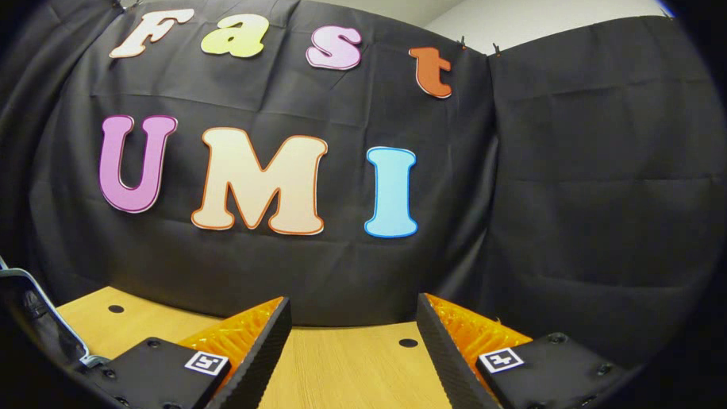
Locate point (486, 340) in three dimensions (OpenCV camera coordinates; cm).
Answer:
(5.9, 7.5, 9.5)

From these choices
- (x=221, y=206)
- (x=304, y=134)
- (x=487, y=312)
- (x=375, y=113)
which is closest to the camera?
(x=221, y=206)

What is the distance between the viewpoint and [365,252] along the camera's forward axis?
2.394ft

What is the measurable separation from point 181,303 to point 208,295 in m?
0.104

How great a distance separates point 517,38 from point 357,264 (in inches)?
67.29

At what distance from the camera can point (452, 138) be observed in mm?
876

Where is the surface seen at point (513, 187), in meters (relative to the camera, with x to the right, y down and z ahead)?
(0.598, -0.067, 0.889)

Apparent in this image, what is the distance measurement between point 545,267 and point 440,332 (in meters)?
0.880

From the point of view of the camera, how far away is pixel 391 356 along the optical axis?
1.889 ft

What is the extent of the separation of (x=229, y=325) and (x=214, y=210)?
567 millimetres

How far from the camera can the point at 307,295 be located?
666mm

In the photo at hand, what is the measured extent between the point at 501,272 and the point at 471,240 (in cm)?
19.8

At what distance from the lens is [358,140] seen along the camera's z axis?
742 mm

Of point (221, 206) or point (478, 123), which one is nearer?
point (221, 206)

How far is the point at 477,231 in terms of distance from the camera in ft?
3.027

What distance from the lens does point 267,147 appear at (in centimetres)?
64.2

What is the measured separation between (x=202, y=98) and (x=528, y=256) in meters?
1.240

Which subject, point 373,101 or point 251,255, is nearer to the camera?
point 251,255

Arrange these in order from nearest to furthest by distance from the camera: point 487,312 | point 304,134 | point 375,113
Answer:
point 304,134 < point 375,113 < point 487,312

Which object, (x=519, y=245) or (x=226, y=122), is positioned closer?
(x=226, y=122)

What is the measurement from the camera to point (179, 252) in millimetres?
537

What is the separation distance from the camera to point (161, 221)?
51.8cm

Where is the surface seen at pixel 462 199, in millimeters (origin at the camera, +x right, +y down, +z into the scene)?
(363, -15, 886)
